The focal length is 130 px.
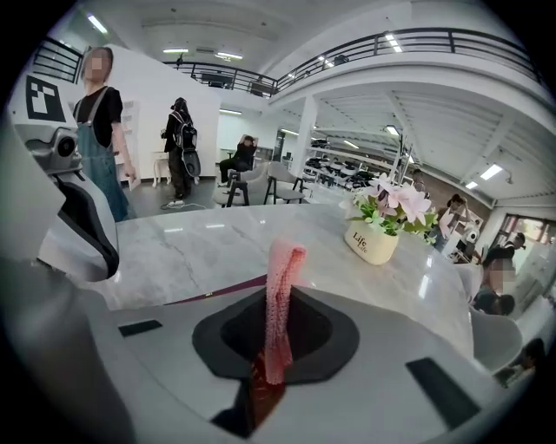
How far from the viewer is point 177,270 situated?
0.162m

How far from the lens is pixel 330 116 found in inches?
137.27

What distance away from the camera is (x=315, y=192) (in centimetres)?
340.8

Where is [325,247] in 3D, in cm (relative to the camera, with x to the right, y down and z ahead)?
(10.3, 6.2, 28.8)

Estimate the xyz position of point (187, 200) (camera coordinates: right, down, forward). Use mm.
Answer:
(-1575, -341, 1933)

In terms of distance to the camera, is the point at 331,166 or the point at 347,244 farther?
the point at 331,166

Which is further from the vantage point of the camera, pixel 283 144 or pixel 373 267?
pixel 283 144

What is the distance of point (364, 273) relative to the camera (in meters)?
0.231

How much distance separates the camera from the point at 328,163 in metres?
2.457

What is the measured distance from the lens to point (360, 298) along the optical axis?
17.8 centimetres

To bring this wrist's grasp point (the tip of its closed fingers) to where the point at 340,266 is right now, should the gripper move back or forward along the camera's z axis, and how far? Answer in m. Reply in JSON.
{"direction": "forward", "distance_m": 0.135}

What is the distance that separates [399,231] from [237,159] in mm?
3153

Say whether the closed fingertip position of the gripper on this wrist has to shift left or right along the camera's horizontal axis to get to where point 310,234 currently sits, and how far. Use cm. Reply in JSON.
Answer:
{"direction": "right", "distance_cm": 8.4}

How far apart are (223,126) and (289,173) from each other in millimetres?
3716

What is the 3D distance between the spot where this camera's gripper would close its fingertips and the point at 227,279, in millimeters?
102

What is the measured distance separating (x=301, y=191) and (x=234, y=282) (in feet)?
5.897

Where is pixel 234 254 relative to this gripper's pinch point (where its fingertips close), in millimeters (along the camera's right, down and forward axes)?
(-74, 6, 113)

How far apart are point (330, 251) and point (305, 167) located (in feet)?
10.221

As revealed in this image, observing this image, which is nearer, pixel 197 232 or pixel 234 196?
pixel 197 232

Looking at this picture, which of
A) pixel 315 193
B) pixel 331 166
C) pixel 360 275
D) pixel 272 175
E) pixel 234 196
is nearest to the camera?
pixel 360 275

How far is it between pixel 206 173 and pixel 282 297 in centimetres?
369.3

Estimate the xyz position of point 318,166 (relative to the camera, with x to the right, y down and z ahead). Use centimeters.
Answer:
(81.3, -117.0, 261.0)

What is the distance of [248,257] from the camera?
219 mm

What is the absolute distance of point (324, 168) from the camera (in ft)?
8.073

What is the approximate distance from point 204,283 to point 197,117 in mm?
3703

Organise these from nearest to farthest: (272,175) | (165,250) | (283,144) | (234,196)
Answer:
(165,250) → (234,196) → (272,175) → (283,144)

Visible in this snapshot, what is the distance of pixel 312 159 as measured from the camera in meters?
2.852
